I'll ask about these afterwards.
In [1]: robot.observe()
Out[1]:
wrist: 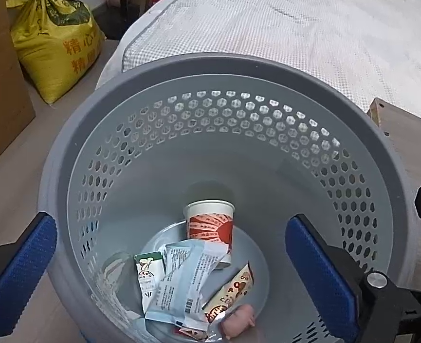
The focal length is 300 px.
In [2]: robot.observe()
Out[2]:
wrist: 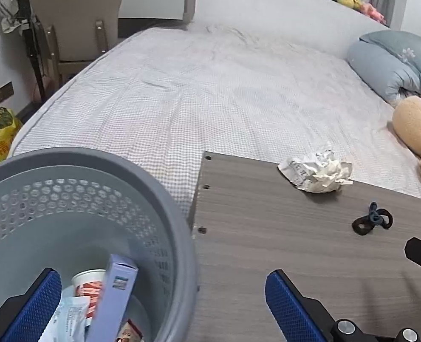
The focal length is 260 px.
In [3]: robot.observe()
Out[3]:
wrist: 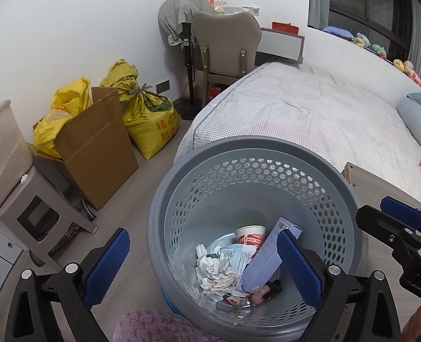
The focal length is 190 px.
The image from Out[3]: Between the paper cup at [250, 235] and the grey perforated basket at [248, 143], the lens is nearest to the grey perforated basket.
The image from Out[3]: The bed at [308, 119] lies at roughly 57.7 centimeters from the camera.
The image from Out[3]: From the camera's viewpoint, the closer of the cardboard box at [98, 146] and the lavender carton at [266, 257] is the lavender carton.
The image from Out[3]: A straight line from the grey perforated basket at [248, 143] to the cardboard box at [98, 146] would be 77.6 centimeters long.
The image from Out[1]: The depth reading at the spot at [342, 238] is 26.1 centimeters.
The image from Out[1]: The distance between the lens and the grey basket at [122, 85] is 22.1 centimeters.
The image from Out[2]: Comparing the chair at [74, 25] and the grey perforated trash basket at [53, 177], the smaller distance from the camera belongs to the grey perforated trash basket.
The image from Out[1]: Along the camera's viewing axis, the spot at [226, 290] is 36.0 centimeters out.
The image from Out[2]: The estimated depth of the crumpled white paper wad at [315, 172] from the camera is 28.9 centimeters.
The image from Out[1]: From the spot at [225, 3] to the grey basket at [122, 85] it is 51.6 centimeters.
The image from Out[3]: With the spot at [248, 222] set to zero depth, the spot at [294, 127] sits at 14.1 centimeters.
